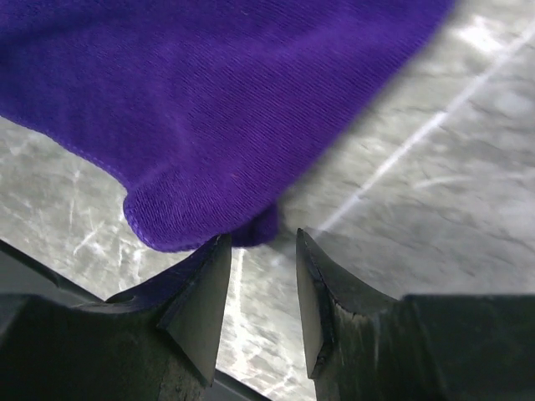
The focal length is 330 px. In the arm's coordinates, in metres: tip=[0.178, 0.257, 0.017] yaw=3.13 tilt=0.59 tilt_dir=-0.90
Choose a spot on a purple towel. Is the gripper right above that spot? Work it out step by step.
Purple towel: at (205, 102)
Spot straight below the gripper: (265, 235)
Offset right in the picture: about -0.026 m
Offset up in the picture: about 0.060 m
Picture right, in the arm's axes = (cos(yaw), sin(yaw)) = (cos(3.13), sin(3.13)) = (-1.000, 0.012)
Picture up, in the arm's axes = (-sin(yaw), cos(yaw)) = (-0.012, -1.000)
Move = offset right * picture right + offset up * picture up = -0.026 * (-1.000, 0.012) + 0.060 * (-0.012, -1.000) = (0.025, -0.060) m
New position = tip + move = (0.178, 0.257) + (0.025, -0.060) = (0.203, 0.197) m
Length of the move = sqrt(0.025^2 + (-0.060)^2) = 0.065 m
Lined up (within 0.02 m)? 0.065 >= 0.02, so no
